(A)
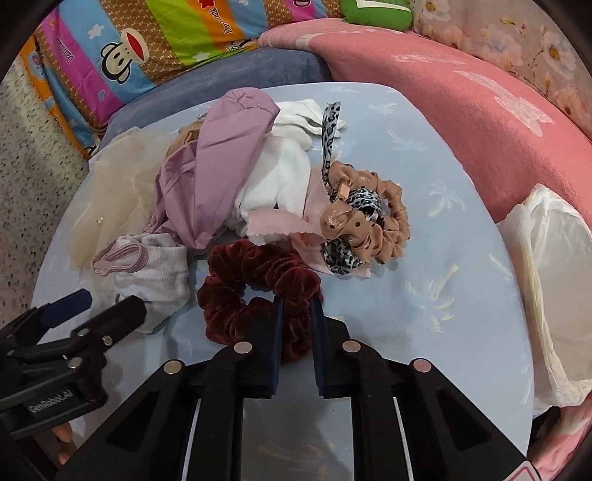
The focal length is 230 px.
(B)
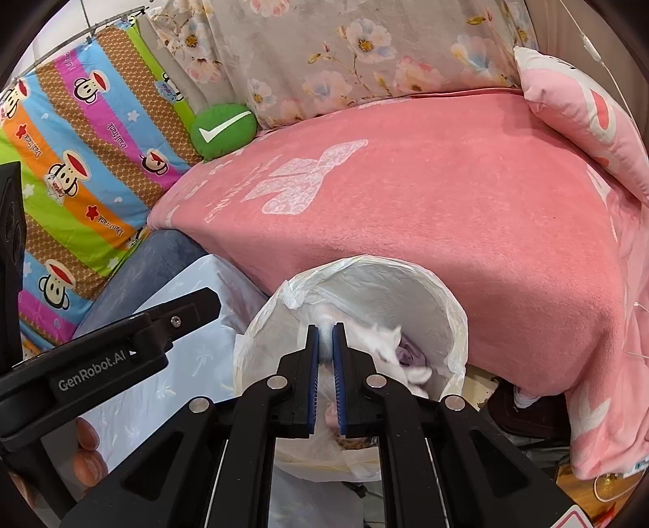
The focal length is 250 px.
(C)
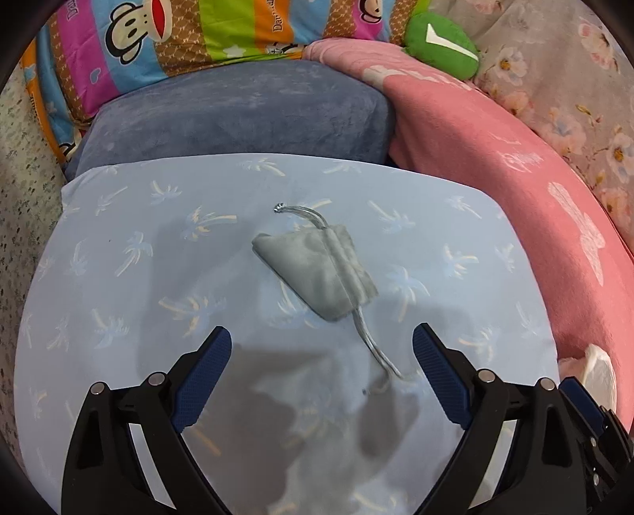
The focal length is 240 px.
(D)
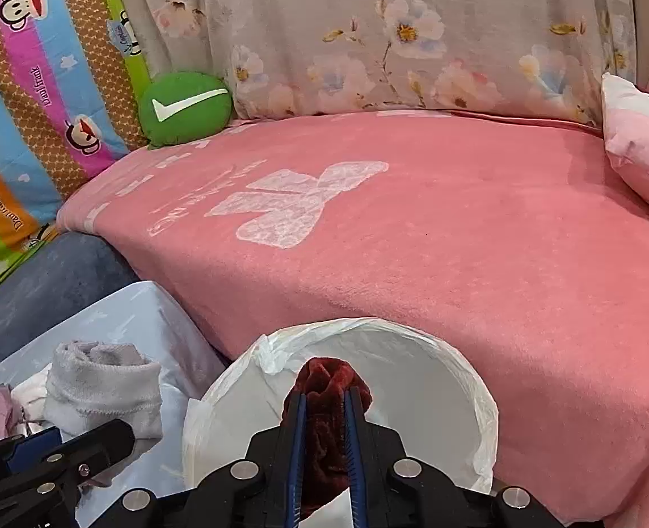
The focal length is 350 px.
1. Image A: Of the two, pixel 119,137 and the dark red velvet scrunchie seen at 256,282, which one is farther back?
pixel 119,137
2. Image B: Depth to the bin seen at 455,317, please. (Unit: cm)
approx. 20.8 centimeters
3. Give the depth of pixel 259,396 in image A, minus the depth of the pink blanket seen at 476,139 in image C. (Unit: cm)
-27.9 centimeters
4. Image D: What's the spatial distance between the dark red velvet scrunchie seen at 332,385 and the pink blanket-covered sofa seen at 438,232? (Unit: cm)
approx. 30.6 centimeters
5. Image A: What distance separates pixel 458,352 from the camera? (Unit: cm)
approx. 10.8 centimeters
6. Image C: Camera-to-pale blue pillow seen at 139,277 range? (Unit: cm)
approx. 16.9 centimeters
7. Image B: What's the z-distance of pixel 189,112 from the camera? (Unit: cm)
approx. 97.6 centimeters
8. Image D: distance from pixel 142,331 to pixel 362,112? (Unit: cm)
approx. 79.9 centimeters
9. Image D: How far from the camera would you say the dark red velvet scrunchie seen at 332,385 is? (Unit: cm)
approx. 12.4 centimeters
